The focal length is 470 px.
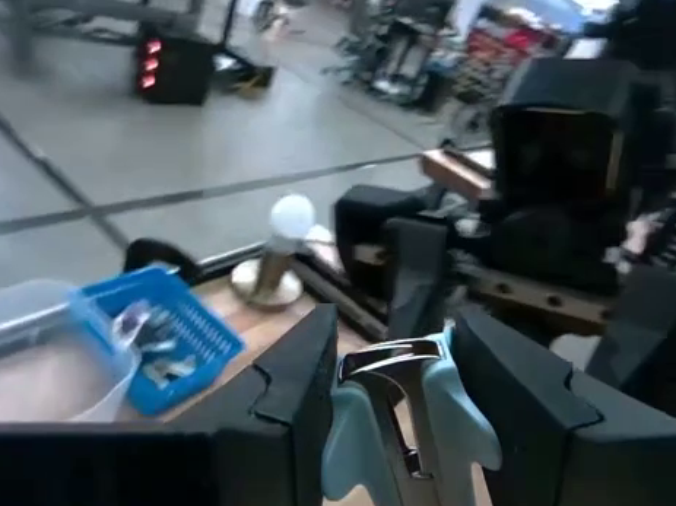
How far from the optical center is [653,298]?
153 millimetres

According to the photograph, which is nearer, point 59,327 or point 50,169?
point 59,327

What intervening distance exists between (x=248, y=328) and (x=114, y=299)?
0.534 feet

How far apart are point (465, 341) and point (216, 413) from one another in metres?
0.054

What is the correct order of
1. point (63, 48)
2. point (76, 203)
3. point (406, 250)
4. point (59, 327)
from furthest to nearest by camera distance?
point (63, 48) > point (76, 203) > point (59, 327) > point (406, 250)

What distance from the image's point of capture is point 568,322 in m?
0.191

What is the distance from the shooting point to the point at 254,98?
4.288 meters

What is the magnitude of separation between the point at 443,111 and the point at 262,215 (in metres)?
2.971

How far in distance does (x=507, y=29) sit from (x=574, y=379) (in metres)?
5.013

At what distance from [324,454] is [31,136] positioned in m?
2.946

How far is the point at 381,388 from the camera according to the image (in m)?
0.087

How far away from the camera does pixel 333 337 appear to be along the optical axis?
0.312ft

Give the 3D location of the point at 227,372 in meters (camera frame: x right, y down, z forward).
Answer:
(-0.125, 0.135, 0.536)

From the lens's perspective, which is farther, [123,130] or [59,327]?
[123,130]

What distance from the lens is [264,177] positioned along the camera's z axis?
3.063 metres

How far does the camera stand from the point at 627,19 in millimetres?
199

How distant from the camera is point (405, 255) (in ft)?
0.642

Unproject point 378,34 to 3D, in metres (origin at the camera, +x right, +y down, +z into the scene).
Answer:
(0.436, -2.320, 4.988)

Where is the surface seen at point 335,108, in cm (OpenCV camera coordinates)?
(-2.6, -145.9, 478.4)

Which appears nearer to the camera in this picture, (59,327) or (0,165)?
(59,327)

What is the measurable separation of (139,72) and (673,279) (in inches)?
144.77

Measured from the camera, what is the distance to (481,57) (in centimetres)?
454.2

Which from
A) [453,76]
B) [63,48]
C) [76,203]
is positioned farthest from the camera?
[453,76]
